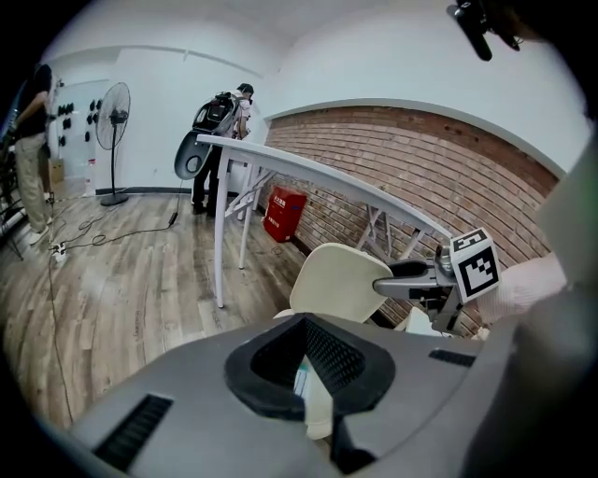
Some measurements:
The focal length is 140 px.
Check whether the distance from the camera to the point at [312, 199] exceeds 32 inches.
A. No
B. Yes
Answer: B. Yes
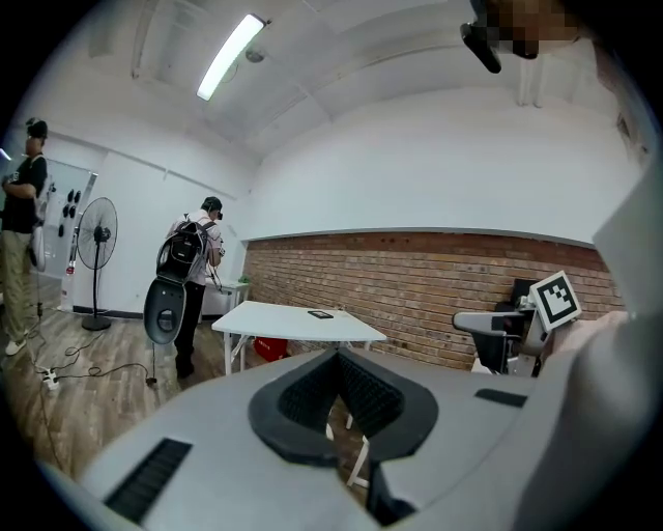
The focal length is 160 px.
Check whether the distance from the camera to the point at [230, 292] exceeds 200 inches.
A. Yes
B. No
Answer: B. No
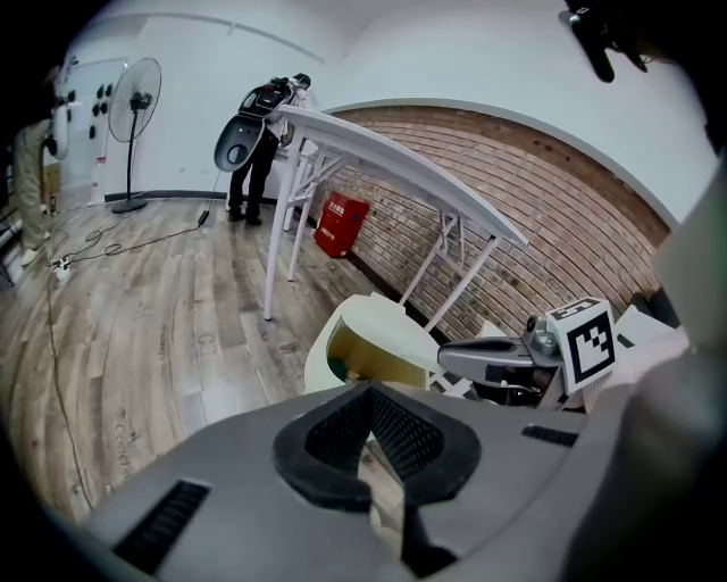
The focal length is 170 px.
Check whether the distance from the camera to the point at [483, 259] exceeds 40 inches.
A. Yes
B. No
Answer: B. No
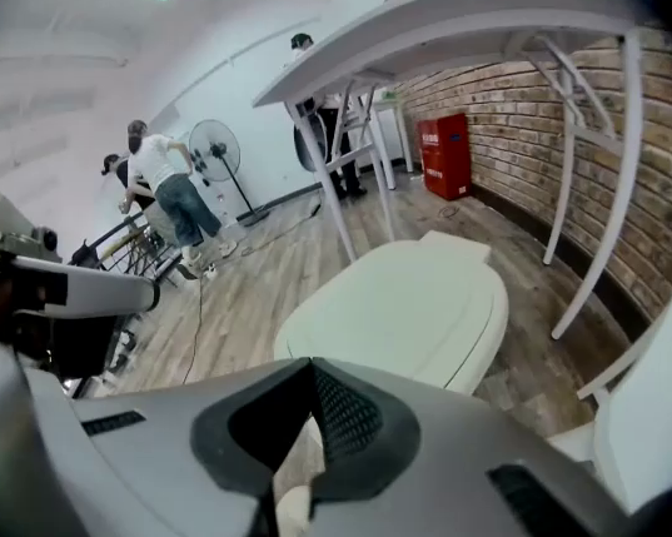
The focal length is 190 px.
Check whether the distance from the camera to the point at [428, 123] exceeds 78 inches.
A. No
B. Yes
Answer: A. No
